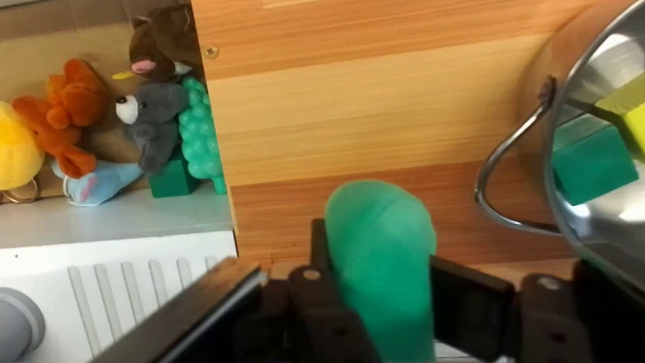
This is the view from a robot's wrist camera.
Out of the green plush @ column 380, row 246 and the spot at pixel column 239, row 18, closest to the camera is the green plush @ column 380, row 246.
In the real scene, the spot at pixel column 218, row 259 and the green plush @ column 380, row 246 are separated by 19.1 cm, point to point.
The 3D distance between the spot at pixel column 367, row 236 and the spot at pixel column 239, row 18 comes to 16.8 cm.
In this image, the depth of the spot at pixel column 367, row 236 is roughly 13.8 cm.
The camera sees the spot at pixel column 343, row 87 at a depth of 26.9 cm.
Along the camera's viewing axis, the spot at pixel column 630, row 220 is 27.9 cm out.
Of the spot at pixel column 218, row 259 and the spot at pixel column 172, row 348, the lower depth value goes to the spot at pixel column 172, row 348.
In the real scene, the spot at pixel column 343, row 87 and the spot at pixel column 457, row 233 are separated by 10.5 cm, point to point.
